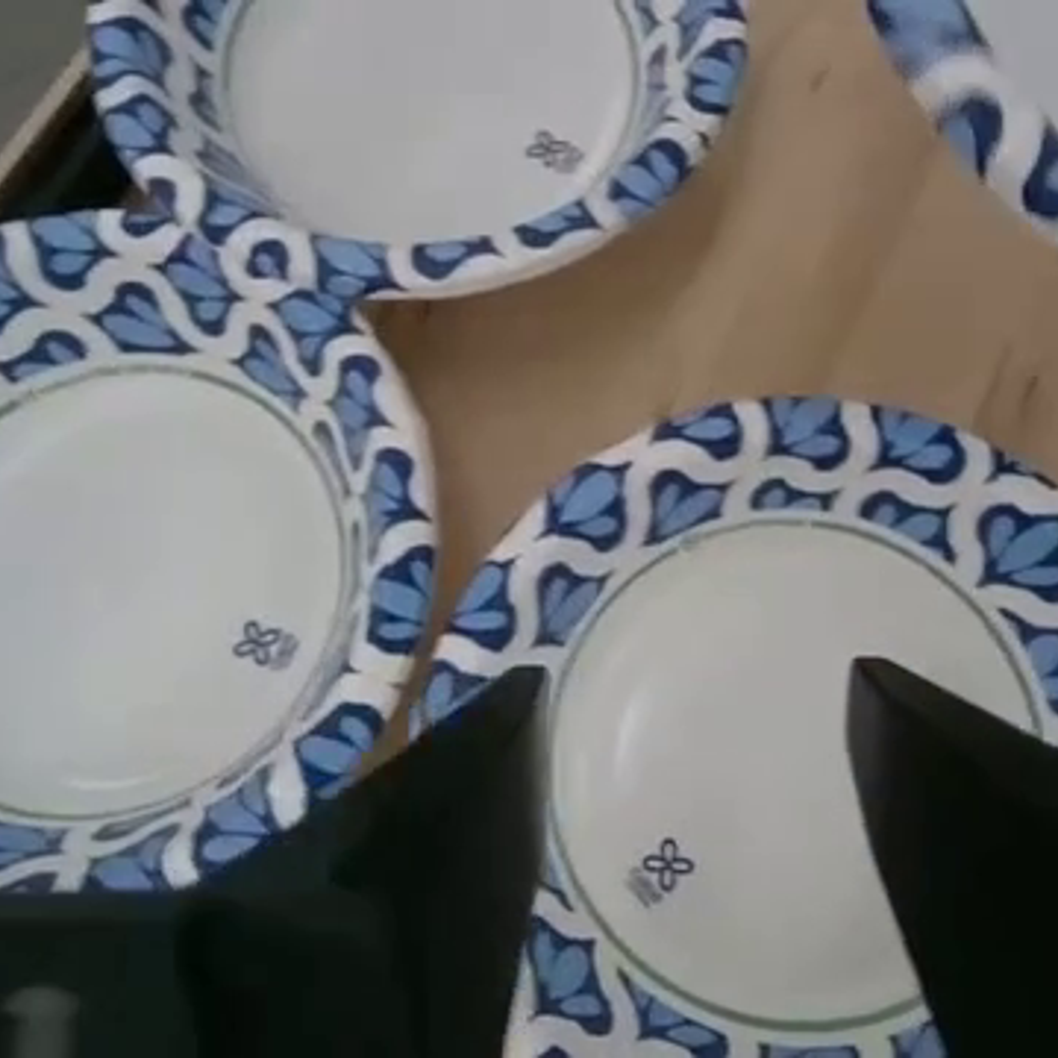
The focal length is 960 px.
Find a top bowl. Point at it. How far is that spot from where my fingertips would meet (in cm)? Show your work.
Where the fingertips would meet: at (694, 707), depth ≈ 11.0 cm
Top bowl: at (404, 145), depth ≈ 30.4 cm
Ahead = object depth − fingertip depth = 30.4 − 11.0 = 19.4 cm
Right of the fingertips ≈ -7.5 cm
Down from the fingertips ≈ -14.6 cm
Distance = √(ahead² + right² + down²) = √(19.4² + (-7.5)² + (-14.6)²) = 25.4 cm
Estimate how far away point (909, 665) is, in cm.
25.6
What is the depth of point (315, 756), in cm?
21.5
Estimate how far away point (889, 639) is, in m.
0.257
